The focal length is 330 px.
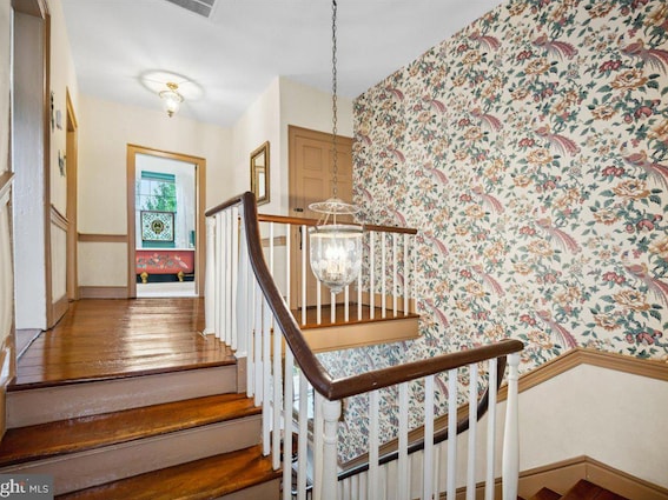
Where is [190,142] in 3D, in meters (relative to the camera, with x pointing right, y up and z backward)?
(-2.06, 1.54, -4.82)

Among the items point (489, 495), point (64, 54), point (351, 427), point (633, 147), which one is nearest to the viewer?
point (489, 495)

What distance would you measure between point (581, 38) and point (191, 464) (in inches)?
128

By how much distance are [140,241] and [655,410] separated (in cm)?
981

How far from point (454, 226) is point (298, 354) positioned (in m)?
2.14

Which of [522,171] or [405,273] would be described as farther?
[405,273]

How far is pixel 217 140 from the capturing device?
16.4 feet

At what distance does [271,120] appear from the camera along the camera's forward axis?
12.4ft

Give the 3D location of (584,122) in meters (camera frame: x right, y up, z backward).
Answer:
(1.56, 0.79, -1.96)

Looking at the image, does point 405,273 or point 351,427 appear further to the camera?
point 351,427

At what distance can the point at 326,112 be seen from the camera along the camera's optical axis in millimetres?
3930

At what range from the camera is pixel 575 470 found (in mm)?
1916

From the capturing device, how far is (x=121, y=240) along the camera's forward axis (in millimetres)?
4416

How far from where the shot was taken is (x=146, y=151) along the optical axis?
4.52m

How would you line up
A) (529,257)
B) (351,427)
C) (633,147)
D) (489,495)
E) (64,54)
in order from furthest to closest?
(351,427), (64,54), (529,257), (633,147), (489,495)

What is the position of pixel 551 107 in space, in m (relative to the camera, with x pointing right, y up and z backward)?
(1.46, 0.96, -2.13)

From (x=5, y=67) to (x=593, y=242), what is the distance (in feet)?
9.99

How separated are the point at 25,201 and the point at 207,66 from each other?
2152mm

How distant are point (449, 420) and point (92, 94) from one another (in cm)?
517

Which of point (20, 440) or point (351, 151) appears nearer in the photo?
point (20, 440)

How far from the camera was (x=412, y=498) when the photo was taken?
7.31 ft

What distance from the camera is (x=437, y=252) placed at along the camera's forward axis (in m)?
2.97

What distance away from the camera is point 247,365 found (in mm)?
1818
